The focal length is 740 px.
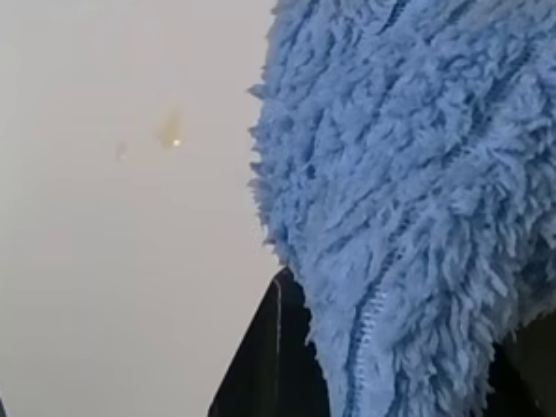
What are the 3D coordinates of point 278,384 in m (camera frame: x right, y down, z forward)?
(0.000, 0.020, 0.084)

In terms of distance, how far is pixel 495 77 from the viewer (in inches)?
3.33

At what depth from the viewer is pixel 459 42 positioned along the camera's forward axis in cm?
8.8

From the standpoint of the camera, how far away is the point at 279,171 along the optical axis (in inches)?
3.91

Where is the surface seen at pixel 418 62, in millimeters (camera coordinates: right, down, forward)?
(17, -18, 90)

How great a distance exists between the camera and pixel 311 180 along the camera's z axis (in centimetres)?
9.4

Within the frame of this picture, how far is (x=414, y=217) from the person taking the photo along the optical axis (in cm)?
8.1

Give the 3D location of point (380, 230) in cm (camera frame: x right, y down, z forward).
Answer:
(1.1, 0.3, 8.2)

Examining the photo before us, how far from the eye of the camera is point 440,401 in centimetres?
7.4

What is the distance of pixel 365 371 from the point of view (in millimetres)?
76

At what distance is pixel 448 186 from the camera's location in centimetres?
8.1

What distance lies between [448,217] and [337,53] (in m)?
0.031

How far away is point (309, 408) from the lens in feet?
0.267
